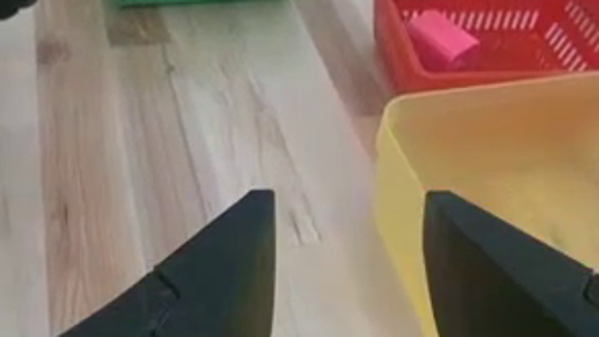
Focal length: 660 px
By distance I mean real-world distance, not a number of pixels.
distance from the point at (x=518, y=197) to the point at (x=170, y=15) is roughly 24.7cm
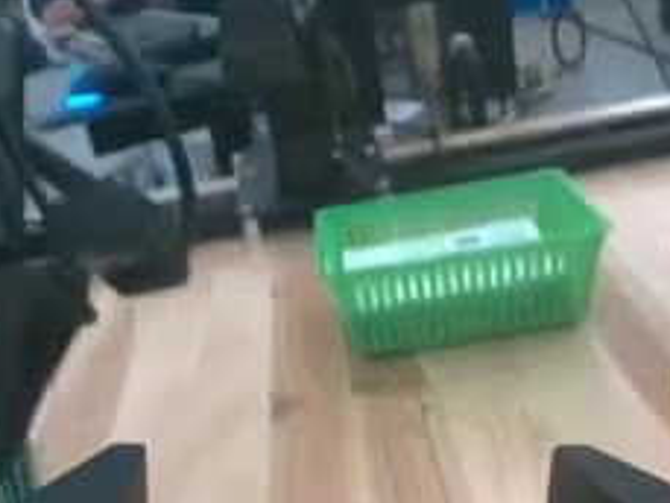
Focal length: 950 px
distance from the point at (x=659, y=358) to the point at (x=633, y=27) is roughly 474.2cm
